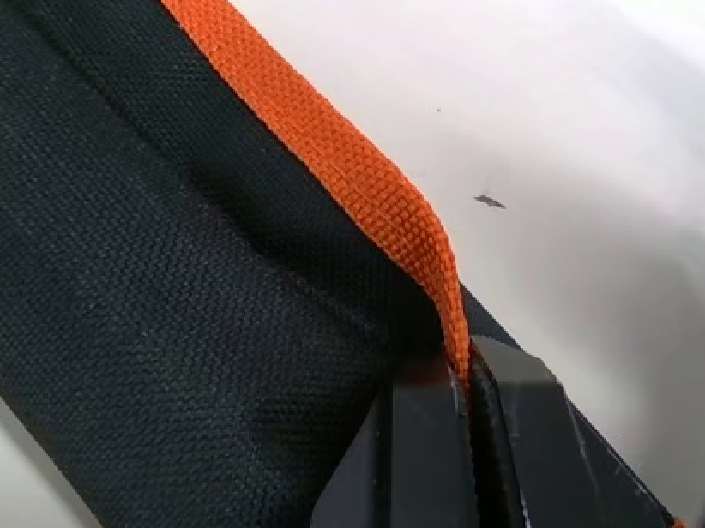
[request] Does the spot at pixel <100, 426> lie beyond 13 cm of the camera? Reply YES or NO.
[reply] NO
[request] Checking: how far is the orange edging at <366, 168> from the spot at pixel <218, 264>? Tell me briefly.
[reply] Estimated: 2.7 cm.
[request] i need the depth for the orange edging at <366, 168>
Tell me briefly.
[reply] About 10.7 cm.
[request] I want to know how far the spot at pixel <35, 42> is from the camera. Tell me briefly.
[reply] Estimated at 12.5 cm.
